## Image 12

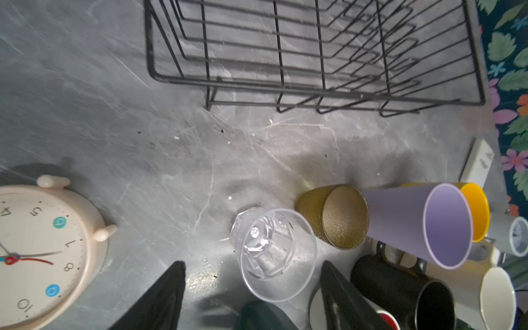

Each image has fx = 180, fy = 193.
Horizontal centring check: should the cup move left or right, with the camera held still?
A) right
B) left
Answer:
B
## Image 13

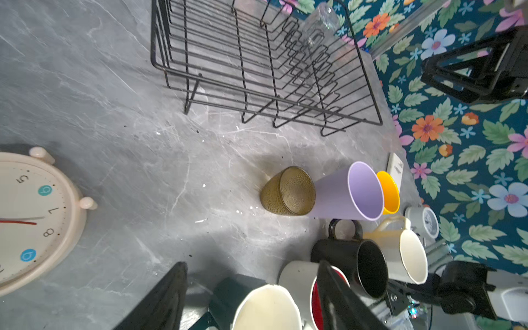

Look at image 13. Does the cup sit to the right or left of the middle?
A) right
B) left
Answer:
A
